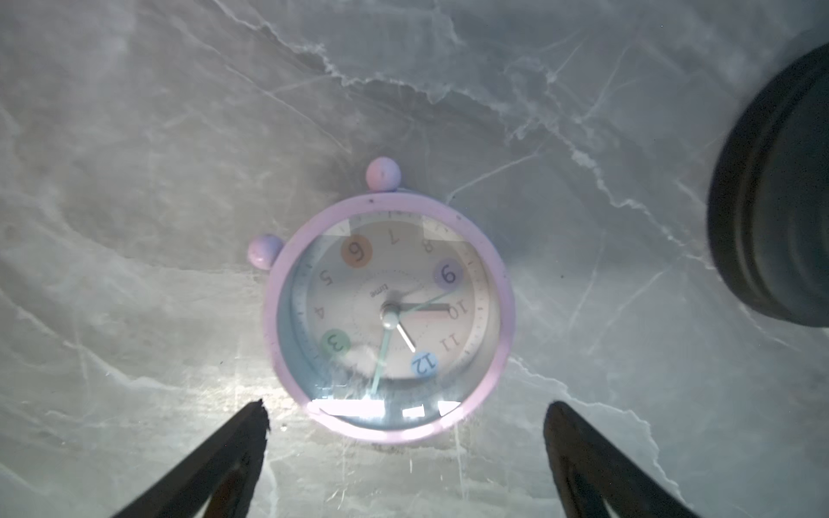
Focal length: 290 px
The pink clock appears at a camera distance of 0.106 m.
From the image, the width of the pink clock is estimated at 0.082 m.
